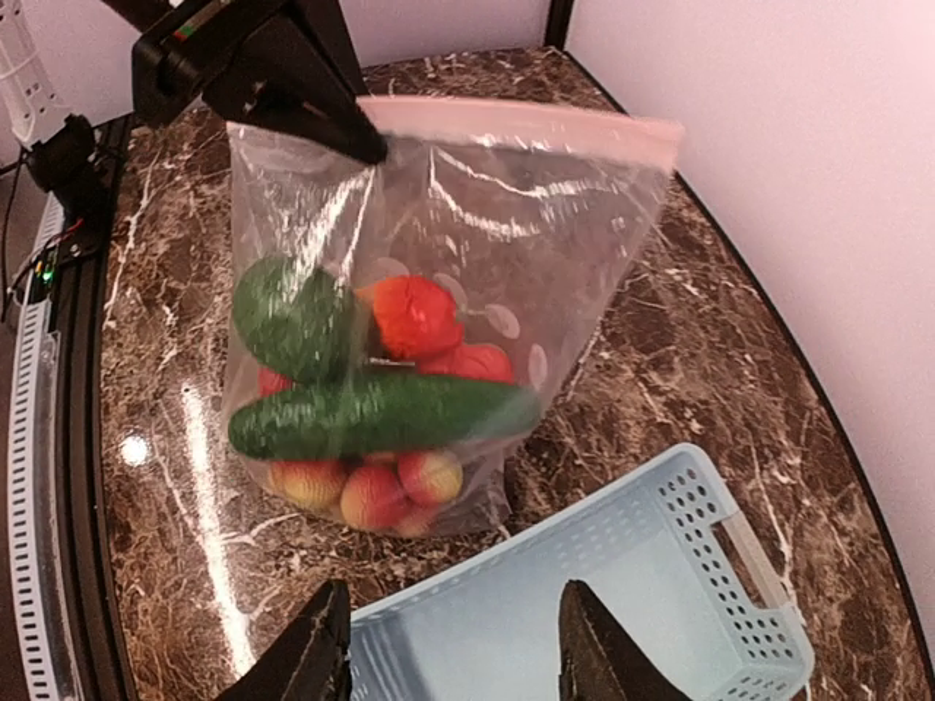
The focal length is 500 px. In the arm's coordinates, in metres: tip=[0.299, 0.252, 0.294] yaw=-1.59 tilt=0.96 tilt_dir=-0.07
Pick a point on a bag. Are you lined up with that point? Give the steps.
Bag: at (348, 416)
Where the gripper would land if it went straight down: (432, 606)
Error right in the picture ≈ -0.045 m
Error up in the picture ≈ 0.088 m
Picture right, in the arm's axes = (cos(yaw), sin(yaw)) = (cos(-1.59), sin(-1.59)) = (-0.019, -1.000)
Picture up, in the arm's axes = (-sin(yaw), cos(yaw)) = (1.000, -0.019)
Move = error right × picture right + error up × picture up = -0.045 × (-0.019, -1.000) + 0.088 × (1.000, -0.019) = (0.089, 0.043) m
Target = tip + move = (0.299, 0.252) + (0.089, 0.043) = (0.388, 0.295) m
Distance to move = √(0.089² + 0.043²) = 0.099 m
Lined up (within 0.02 m)? 0.099 ≥ 0.02, so no
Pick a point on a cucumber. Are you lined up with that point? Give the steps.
Cucumber: at (377, 412)
Where the gripper would land if it went straight down: (432, 606)
Error right in the picture ≈ -0.030 m
Error up in the picture ≈ 0.089 m
Picture right, in the arm's axes = (cos(yaw), sin(yaw)) = (cos(-1.59), sin(-1.59)) = (-0.019, -1.000)
Picture up, in the arm's axes = (-sin(yaw), cos(yaw)) = (1.000, -0.019)
Move = error right × picture right + error up × picture up = -0.030 × (-0.019, -1.000) + 0.089 × (1.000, -0.019) = (0.090, 0.028) m
Target = tip + move = (0.299, 0.252) + (0.090, 0.028) = (0.389, 0.280) m
Distance to move = √(0.090² + 0.028²) = 0.094 m
Lined up (within 0.02 m)? 0.094 ≥ 0.02, so no
